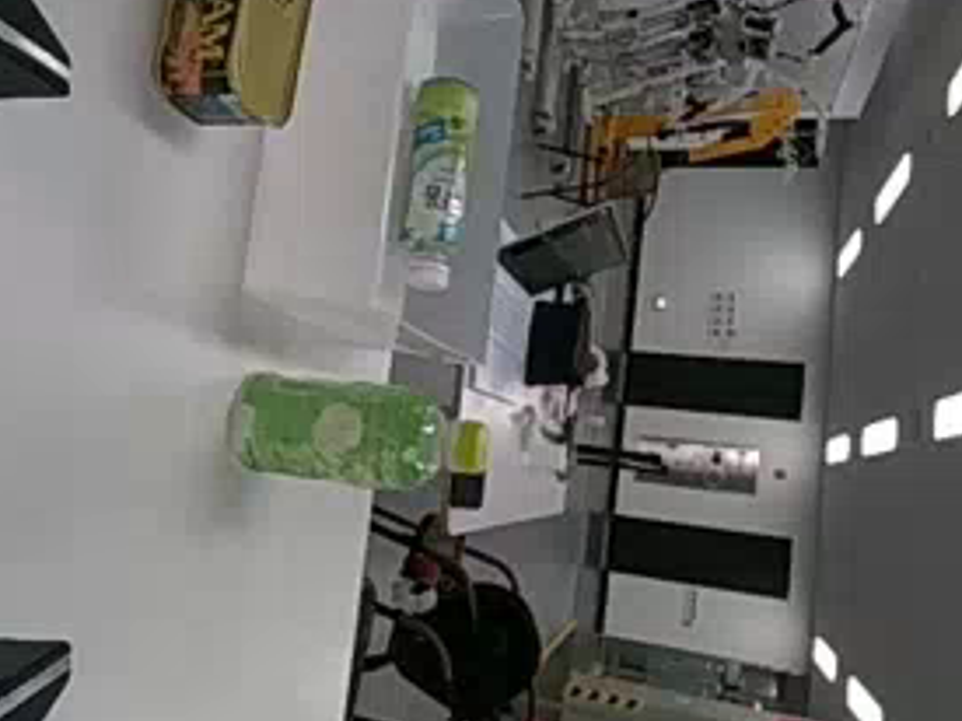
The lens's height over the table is 256 millimeters.
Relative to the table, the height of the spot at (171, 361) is 0 millimeters.
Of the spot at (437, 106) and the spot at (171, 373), the spot at (171, 373) is lower.
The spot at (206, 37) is 29 millimeters above the table.
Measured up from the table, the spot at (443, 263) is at 51 millimeters.
